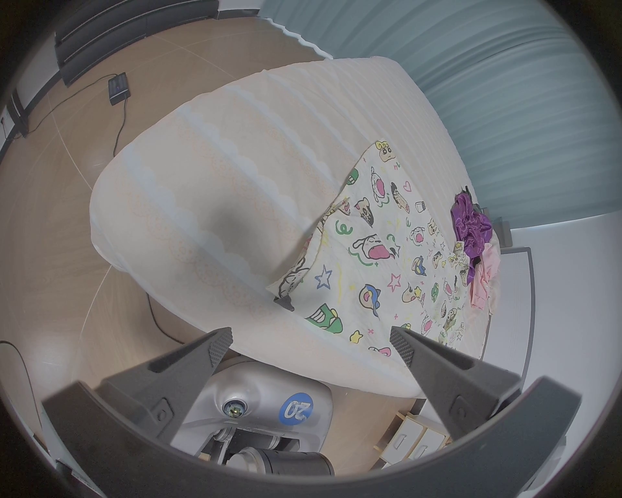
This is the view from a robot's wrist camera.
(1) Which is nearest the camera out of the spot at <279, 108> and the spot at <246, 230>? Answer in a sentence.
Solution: For the spot at <279, 108> versus the spot at <246, 230>, closer to the camera is the spot at <246, 230>.
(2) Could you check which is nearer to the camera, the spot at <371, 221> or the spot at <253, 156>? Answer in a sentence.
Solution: Of the spot at <371, 221> and the spot at <253, 156>, the lower depth value goes to the spot at <253, 156>.
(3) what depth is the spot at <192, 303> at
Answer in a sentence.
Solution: Along the camera's viewing axis, the spot at <192, 303> is 0.123 m out.
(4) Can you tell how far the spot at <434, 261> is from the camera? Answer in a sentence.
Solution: From where the picture was taken, the spot at <434, 261> is about 0.328 m away.
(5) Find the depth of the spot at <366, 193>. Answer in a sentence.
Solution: The z-distance from the camera to the spot at <366, 193> is 0.236 m.
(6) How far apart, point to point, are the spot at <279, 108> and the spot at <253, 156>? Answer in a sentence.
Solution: As the crow flies, the spot at <279, 108> to the spot at <253, 156> is 0.096 m.
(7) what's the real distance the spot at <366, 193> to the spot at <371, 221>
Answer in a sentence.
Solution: The real-world distance between the spot at <366, 193> and the spot at <371, 221> is approximately 0.044 m.
